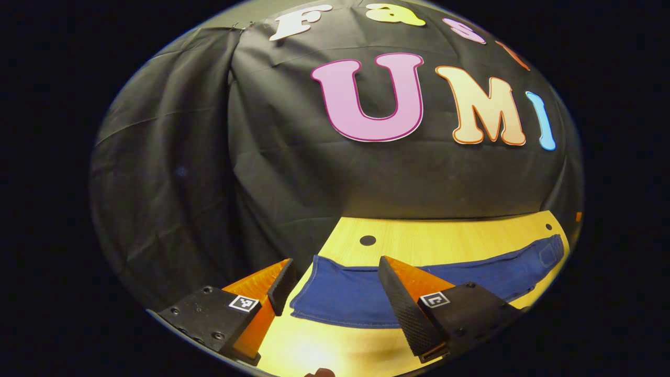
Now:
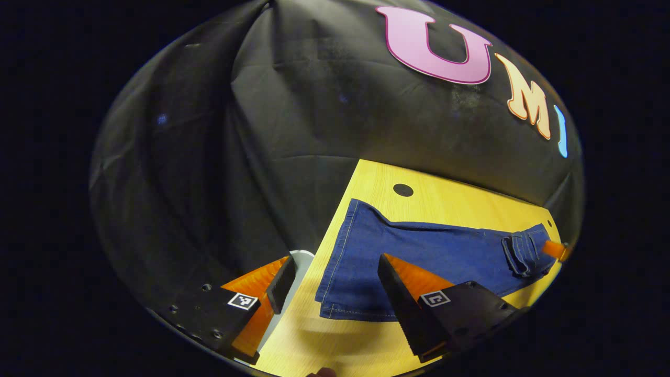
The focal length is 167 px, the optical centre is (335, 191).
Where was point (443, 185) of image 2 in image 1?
[409, 229]
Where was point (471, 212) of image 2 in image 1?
[429, 253]
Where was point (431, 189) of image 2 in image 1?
[394, 235]
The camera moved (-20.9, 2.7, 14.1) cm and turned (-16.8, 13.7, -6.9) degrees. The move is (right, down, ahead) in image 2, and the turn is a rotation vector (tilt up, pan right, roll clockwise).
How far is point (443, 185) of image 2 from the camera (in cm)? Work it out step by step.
Same point in image 1: (409, 229)
Lens distortion: too large to triangulate
Depth ≈ 41.3 cm
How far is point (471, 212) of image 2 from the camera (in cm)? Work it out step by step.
Same point in image 1: (429, 253)
Lens distortion: too large to triangulate
Depth ≈ 31.9 cm
